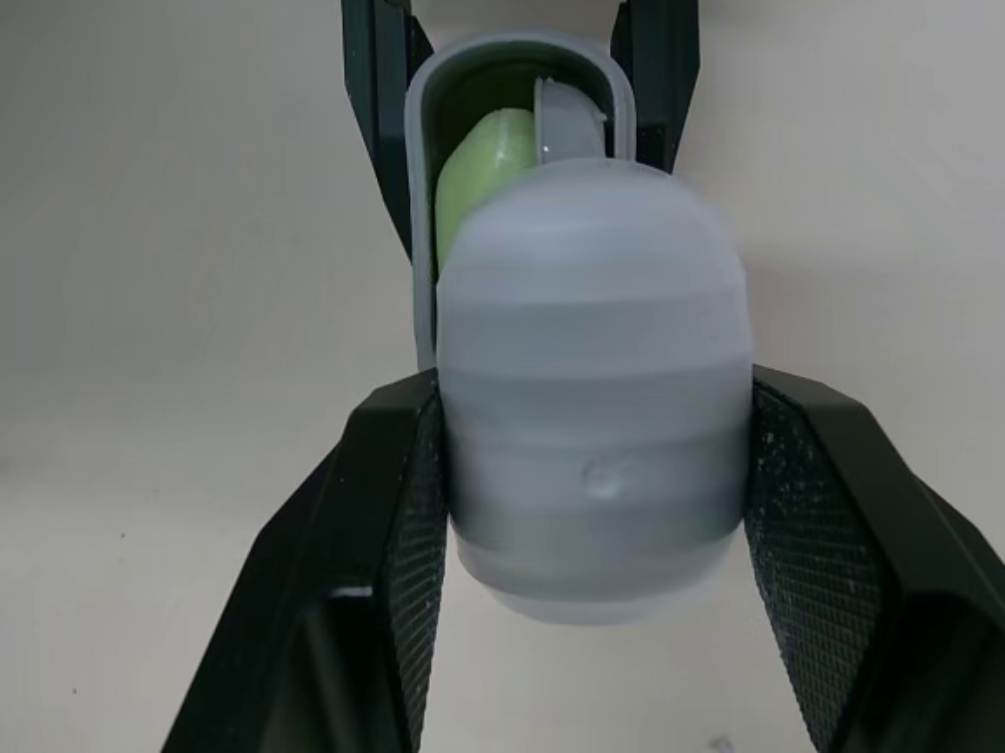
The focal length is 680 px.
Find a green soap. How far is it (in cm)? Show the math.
Pixel: (496, 152)
Endpoints: (435, 220), (533, 115)
Size in the image = √((533 − 435)² + (220 − 115)²) = 144 px
Real size ≈ 2.5 cm
Distance from the camera = focal length × real size / size in the image = 680 × 2.5 / 144 = 11.8 cm
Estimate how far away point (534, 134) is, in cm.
11.3
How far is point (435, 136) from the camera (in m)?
0.13
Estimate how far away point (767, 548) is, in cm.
8.4
